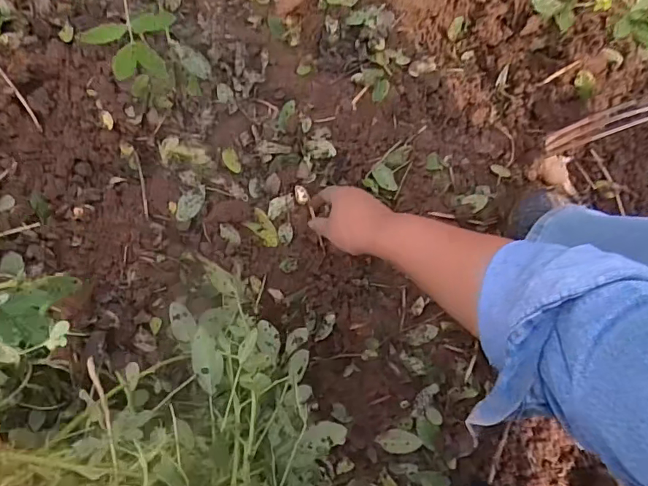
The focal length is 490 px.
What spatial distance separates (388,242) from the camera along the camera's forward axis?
0.461 metres

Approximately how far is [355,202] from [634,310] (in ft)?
0.900

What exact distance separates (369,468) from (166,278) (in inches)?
14.25

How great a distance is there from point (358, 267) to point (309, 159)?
16.1 cm

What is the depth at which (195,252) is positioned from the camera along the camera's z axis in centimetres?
62.1

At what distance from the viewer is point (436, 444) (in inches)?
24.57

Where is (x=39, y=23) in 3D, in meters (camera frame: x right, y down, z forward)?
(-0.360, -0.277, 0.593)

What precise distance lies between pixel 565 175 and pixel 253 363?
471 mm

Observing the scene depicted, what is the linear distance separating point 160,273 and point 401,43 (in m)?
0.445

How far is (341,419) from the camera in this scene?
635 millimetres

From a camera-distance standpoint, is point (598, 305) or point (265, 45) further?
point (265, 45)

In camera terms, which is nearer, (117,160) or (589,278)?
(589,278)

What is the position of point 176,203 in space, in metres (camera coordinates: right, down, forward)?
(-0.192, -0.051, 0.622)

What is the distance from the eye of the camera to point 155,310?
1.982 feet

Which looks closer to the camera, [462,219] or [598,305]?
[598,305]

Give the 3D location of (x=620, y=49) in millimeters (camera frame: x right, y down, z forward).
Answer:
(403, -265, 701)

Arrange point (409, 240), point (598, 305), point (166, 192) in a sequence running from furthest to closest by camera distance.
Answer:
point (166, 192)
point (409, 240)
point (598, 305)

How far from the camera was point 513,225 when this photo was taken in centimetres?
64.5

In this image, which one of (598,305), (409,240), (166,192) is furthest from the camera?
(166,192)

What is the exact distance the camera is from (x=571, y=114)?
671mm

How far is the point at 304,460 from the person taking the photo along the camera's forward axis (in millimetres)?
538

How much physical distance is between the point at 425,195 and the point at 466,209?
58 millimetres

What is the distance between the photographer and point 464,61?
0.718 m
